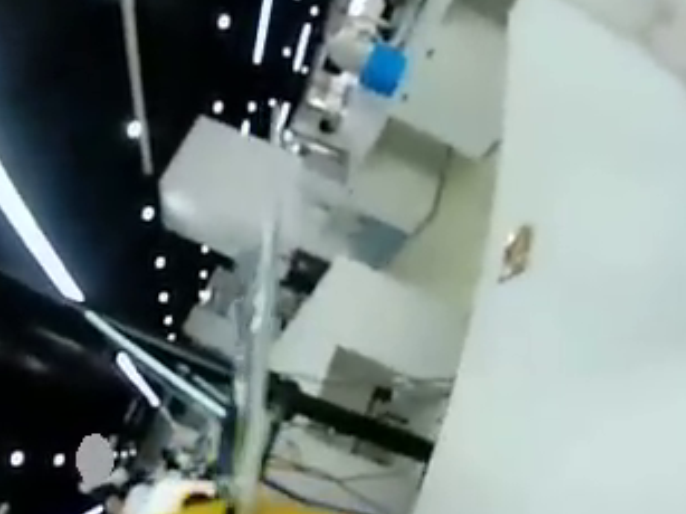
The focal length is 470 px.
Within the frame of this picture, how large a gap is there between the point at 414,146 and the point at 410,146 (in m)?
0.038

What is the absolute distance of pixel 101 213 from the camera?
3.882 meters

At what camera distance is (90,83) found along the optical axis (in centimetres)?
289.5

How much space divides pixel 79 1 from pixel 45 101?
0.726 m

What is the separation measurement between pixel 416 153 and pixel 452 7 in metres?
1.419

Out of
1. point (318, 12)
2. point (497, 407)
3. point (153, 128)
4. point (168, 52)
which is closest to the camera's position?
point (497, 407)

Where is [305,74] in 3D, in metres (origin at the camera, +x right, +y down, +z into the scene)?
(-0.393, -2.273, 5.526)

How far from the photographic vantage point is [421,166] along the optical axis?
367.0 cm

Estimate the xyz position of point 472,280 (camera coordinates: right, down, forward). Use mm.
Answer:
(689, 113, 2407)

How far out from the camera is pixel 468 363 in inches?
20.06

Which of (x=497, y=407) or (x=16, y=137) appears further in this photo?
(x=16, y=137)

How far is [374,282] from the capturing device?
2071 mm

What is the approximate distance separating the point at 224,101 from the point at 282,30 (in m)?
1.234

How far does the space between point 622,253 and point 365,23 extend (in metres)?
5.377

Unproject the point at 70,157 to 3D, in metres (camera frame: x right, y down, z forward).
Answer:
(-2.028, -0.807, 3.070)

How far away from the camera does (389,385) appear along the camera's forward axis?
6.641 ft

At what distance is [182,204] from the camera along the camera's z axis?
4.428m

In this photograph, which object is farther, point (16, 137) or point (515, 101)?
point (16, 137)

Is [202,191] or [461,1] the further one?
[202,191]

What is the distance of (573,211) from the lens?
16.72 inches

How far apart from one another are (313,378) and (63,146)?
2.531 m

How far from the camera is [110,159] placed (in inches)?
142.58

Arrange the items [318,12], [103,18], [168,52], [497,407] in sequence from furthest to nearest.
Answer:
[318,12] → [168,52] → [103,18] → [497,407]
